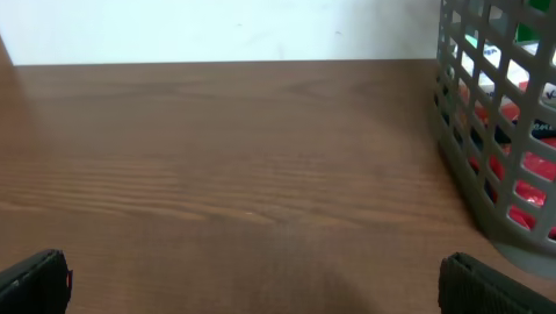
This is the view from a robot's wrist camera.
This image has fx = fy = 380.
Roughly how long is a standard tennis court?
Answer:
About 24 metres
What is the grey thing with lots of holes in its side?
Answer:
A plastic basket
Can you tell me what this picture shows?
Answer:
A brown wood-grain tabletop with a grey plastic basket of colourful packaged items at the right, and dark gripper tips at the bottom corners.
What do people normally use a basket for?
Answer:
It is used for holding, storing or carrying items.
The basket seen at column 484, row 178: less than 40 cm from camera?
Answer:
yes
